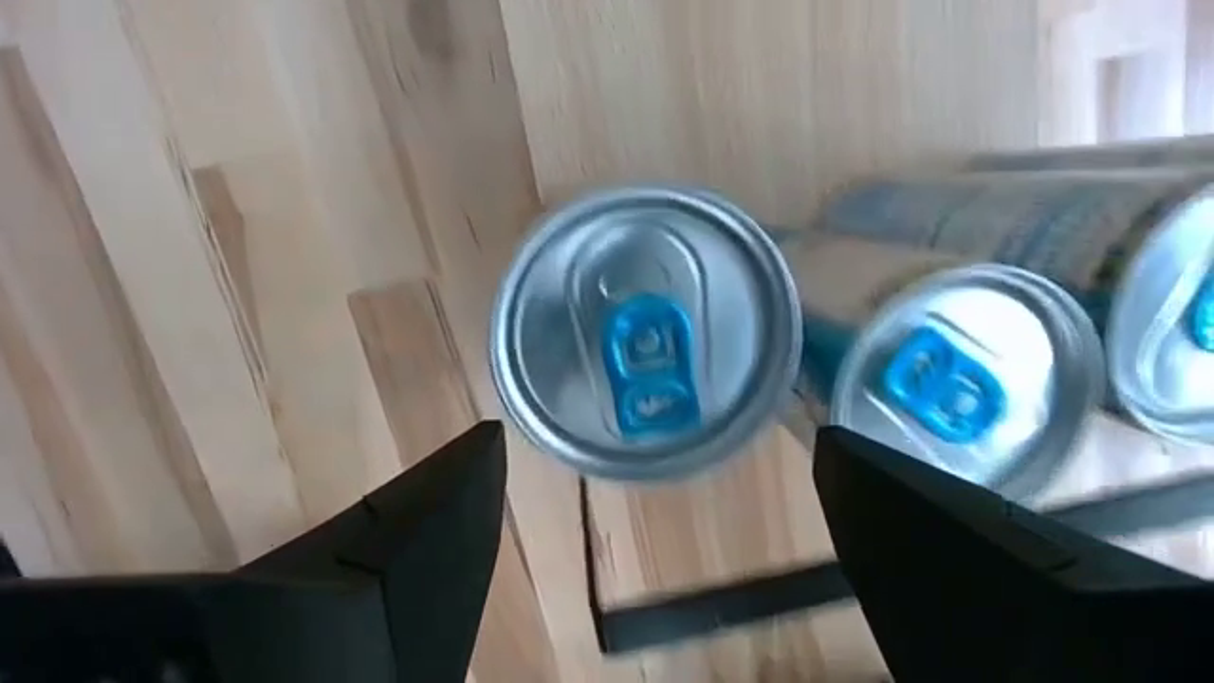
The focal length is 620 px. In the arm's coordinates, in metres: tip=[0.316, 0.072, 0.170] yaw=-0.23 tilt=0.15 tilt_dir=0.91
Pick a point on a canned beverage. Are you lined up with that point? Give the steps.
Canned beverage: pixel (1103, 228)
Where the gripper would land: (677, 446)
Gap right in the image ≈ 0.083 m
Gap up in the image ≈ 0.039 m
Image right, in the arm's axes = (cos(yaw), sin(yaw)) = (cos(-0.23), sin(-0.23)) = (0.974, -0.228)
Image up, in the arm's axes = (-sin(yaw), cos(yaw)) = (0.228, 0.974)
Move = gap right · image right + gap up · image up = 0.083 · (0.974, -0.228) + 0.039 · (0.228, 0.974) = (0.090, 0.019) m
Target = tip + move = (0.316, 0.072) + (0.090, 0.019) = (0.406, 0.091) m
Length of the move = √(0.090² + 0.019²) = 0.092 m
Lined up (within 0.02 m)? 0.092 ≥ 0.02, so no
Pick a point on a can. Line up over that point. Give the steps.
Can: pixel (647, 323)
Where the gripper would land: (677, 446)
Gap right in the image ≈ -0.006 m
Gap up in the image ≈ 0.023 m
Image right, in the arm's axes = (cos(yaw), sin(yaw)) = (cos(-0.23), sin(-0.23)) = (0.974, -0.228)
Image up, in the arm's axes = (-sin(yaw), cos(yaw)) = (0.228, 0.974)
Move = gap right · image right + gap up · image up = -0.006 · (0.974, -0.228) + 0.023 · (0.228, 0.974) = (-0.001, 0.024) m
Target = tip + move = (0.316, 0.072) + (-0.001, 0.024) = (0.315, 0.096) m
Length of the move = √((-0.001)² + 0.024²) = 0.024 m
Lined up before moving (within 0.02 m)? 0.024 ≥ 0.02, so no
